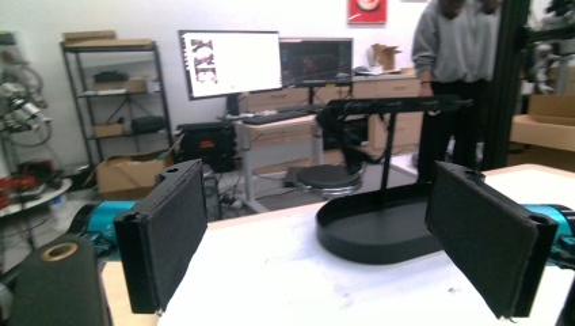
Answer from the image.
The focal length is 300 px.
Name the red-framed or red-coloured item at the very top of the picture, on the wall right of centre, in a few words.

a red poster or picture

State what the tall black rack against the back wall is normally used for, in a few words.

storing things on shelves

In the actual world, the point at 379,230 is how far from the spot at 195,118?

Approx. 2.812 meters.

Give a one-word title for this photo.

Workspace

